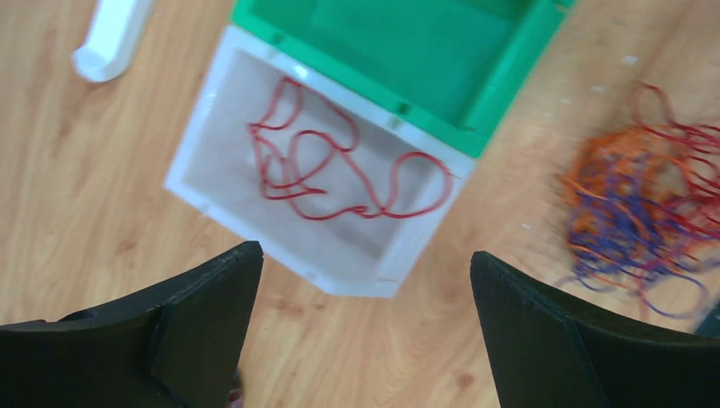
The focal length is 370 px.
### Pixel (587, 104) vs pixel (347, 240), which is nearer the lens?
Pixel (587, 104)

### Compare the depth of pixel (199, 371) and pixel (624, 135). Which is farther?
Pixel (624, 135)

### 30 cm: is pixel (491, 311) farther than that from the camera?
No

